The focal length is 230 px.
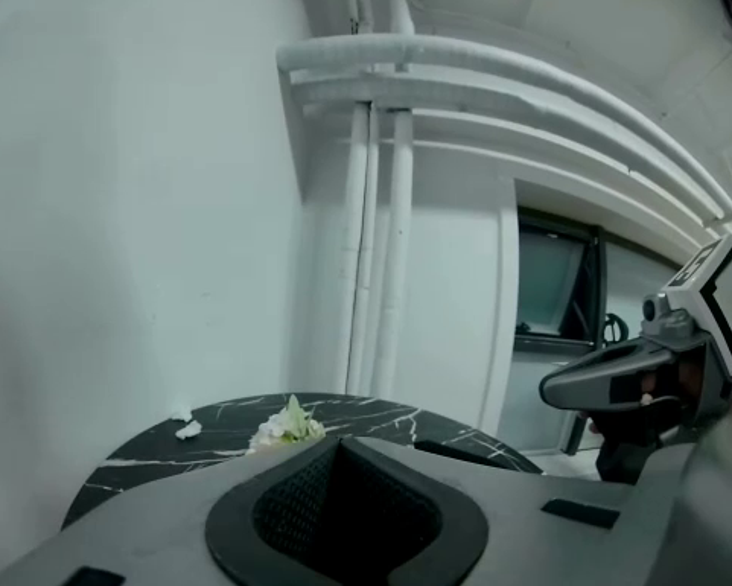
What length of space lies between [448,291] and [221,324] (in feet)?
3.178

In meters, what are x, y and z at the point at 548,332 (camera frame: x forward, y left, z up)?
(1.557, -1.416, -0.261)

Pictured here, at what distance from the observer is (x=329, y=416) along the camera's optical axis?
0.526 meters

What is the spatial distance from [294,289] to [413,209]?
71.3cm

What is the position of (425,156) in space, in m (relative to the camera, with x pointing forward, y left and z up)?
(1.175, -0.329, 0.739)

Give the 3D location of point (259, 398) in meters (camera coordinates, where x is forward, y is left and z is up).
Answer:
(0.570, 0.302, -0.299)

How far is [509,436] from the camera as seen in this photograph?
131.5cm

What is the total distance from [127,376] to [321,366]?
838mm

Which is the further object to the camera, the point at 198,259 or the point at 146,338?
the point at 198,259

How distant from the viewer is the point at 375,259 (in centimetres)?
97.0

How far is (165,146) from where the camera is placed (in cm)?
33.3

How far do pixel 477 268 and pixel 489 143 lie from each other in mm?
755

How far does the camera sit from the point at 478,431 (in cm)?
50.3

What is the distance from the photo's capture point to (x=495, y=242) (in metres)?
1.122

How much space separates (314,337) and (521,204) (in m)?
1.536

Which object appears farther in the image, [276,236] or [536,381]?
[536,381]

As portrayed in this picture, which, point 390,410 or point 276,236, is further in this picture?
point 276,236

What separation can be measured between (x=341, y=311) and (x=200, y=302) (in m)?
0.524

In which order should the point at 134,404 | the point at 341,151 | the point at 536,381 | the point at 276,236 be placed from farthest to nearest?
the point at 536,381
the point at 341,151
the point at 276,236
the point at 134,404

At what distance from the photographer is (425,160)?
1.173 m

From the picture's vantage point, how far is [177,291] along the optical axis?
40.9 cm

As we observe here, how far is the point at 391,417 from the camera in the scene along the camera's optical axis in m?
0.562

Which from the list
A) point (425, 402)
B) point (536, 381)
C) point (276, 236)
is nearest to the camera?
point (276, 236)
